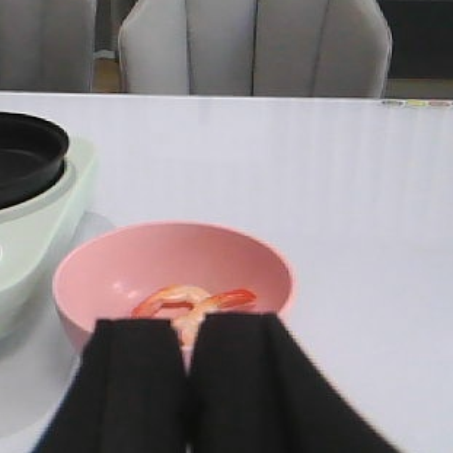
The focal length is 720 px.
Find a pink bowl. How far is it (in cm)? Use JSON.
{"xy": [124, 264], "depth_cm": 44.1}
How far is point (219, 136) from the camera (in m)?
0.776
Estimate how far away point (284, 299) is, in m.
0.378
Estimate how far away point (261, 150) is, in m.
0.740
